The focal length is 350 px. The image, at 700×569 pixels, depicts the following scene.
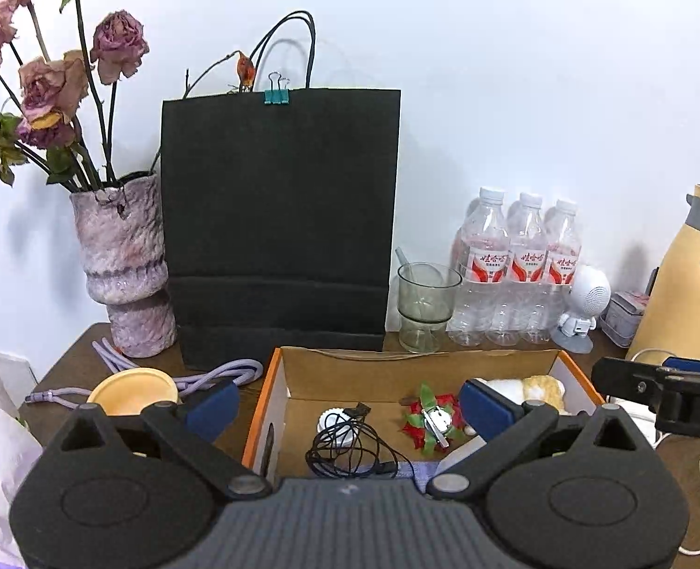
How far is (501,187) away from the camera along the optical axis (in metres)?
0.440

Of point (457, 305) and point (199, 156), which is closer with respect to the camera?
point (199, 156)

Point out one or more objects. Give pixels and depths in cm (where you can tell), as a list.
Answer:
- yellow cup (132, 390): 28.0 cm
- black paper bag (282, 218): 34.3 cm
- purple cloth (417, 469): 28.3 cm
- black earphone cable (347, 447)
- glass (426, 302)
- cardboard box (417, 371): 35.5 cm

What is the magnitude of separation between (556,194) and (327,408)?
43.6 cm

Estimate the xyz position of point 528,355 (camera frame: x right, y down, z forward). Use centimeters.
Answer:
(20.3, 7.9, 35.4)

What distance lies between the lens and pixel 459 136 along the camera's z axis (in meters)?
0.411

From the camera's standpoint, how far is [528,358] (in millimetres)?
355

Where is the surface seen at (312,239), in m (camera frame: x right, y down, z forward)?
(-0.038, -0.046, 0.350)

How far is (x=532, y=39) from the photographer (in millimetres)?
345

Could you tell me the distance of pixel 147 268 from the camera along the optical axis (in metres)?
0.375

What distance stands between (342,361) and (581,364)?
1.239ft

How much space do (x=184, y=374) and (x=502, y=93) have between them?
0.555 metres

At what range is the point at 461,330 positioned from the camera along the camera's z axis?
49.7 cm

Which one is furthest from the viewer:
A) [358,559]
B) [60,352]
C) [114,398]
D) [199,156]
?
[60,352]

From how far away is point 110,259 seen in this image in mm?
338

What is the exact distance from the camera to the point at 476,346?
1.601 feet

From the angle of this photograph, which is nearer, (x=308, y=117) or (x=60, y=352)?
(x=308, y=117)

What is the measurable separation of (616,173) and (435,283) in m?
0.365
